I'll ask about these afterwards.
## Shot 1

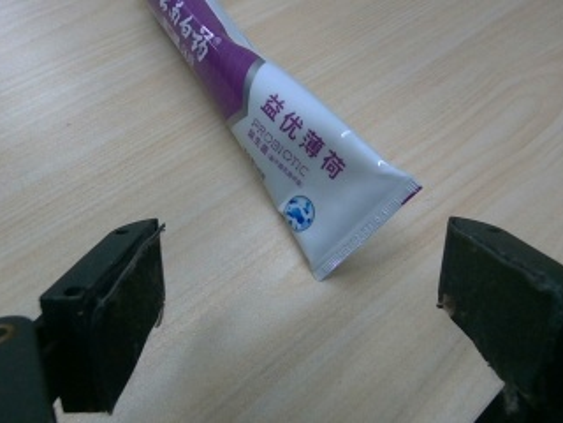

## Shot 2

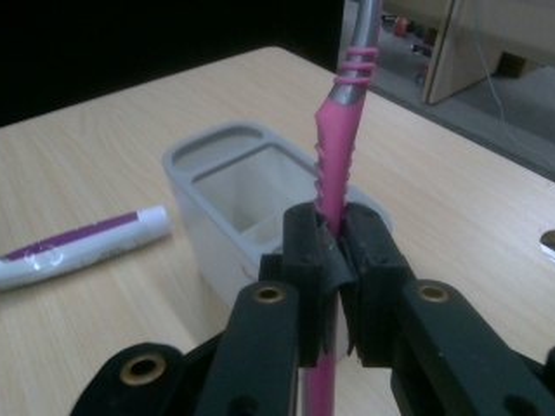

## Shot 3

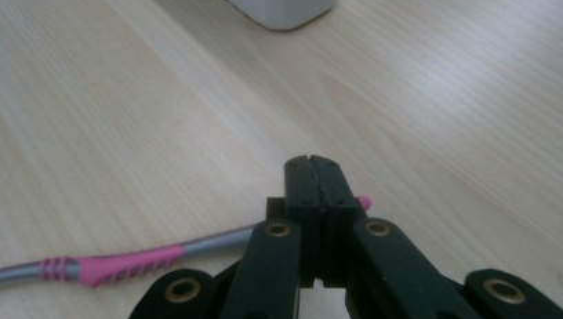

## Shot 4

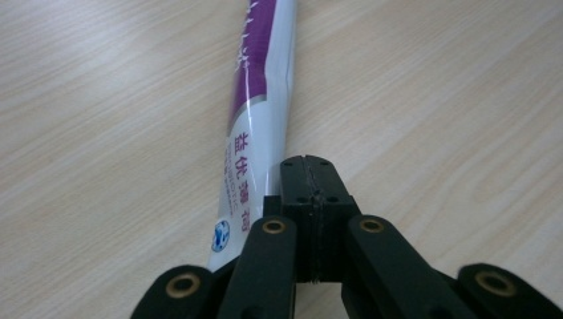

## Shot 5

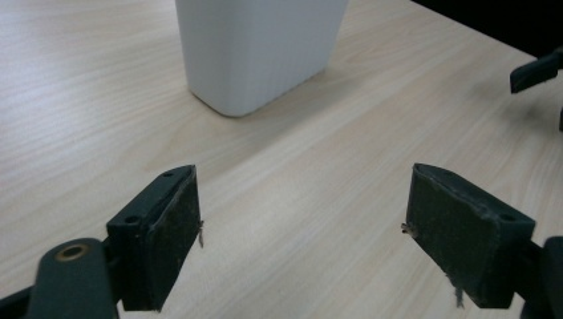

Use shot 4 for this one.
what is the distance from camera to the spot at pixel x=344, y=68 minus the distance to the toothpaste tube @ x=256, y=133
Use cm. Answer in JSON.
{"result_cm": 6.2}
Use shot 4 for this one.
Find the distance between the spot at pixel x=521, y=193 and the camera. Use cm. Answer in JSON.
{"result_cm": 13.3}
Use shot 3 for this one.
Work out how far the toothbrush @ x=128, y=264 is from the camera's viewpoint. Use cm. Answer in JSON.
{"result_cm": 11.7}
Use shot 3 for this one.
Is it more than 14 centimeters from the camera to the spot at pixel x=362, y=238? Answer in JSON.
{"result": false}
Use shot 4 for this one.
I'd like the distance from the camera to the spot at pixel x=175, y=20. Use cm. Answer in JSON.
{"result_cm": 19.4}
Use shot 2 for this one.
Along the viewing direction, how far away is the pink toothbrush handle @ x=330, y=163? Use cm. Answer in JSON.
{"result_cm": 9.1}
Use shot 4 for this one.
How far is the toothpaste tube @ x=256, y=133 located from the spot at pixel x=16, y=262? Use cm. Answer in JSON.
{"result_cm": 11.5}
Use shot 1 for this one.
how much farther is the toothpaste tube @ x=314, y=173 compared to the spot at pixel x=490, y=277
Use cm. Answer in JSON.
{"result_cm": 5.5}
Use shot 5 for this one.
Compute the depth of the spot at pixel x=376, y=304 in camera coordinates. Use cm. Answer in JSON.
{"result_cm": 15.8}
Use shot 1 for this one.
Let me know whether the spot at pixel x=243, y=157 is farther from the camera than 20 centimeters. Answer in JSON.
{"result": false}
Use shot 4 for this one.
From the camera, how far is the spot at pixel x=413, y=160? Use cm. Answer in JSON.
{"result_cm": 14.2}
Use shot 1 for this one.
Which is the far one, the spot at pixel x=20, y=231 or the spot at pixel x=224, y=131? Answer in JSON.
{"result": "spot at pixel x=224, y=131"}
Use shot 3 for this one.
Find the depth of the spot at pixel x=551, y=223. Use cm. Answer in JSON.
{"result_cm": 14.7}
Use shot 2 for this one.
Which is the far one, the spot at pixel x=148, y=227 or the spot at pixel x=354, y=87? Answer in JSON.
{"result": "spot at pixel x=148, y=227"}
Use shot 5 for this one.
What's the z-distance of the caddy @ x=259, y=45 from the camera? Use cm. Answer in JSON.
{"result_cm": 19.8}
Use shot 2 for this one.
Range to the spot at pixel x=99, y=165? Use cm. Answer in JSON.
{"result_cm": 42.7}
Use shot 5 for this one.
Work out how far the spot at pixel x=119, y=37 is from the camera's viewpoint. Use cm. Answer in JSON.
{"result_cm": 29.0}
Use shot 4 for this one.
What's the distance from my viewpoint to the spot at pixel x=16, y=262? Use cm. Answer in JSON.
{"result_cm": 12.0}
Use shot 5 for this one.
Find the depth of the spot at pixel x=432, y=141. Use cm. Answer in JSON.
{"result_cm": 26.0}
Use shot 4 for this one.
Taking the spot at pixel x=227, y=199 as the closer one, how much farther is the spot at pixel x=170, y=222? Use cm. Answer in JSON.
{"result_cm": 2.3}
